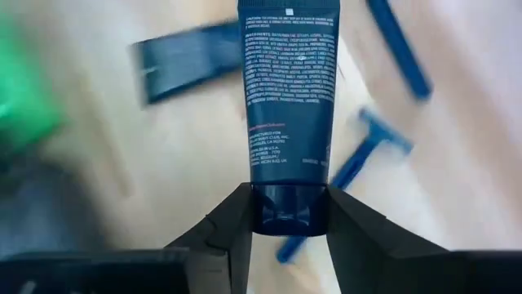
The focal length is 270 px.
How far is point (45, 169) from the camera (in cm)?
17.8
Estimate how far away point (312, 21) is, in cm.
8.7
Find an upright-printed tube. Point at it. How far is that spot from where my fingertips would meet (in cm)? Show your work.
Where the fingertips would meet: pixel (287, 195), depth ≈ 11.0 cm
Upright-printed tube: pixel (289, 27), depth ≈ 8.7 cm
Forward = object depth - fingertip depth = 8.7 - 11.0 = -2.3 cm
Right of the fingertips ≈ -0.2 cm
Down from the fingertips ≈ -5.9 cm
Straight-line distance = sqrt(forward^2 + right^2 + down^2) = sqrt((-2.3)^2 + (-0.2)^2 + (-5.9)^2) = 6.3 cm
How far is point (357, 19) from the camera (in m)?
0.19
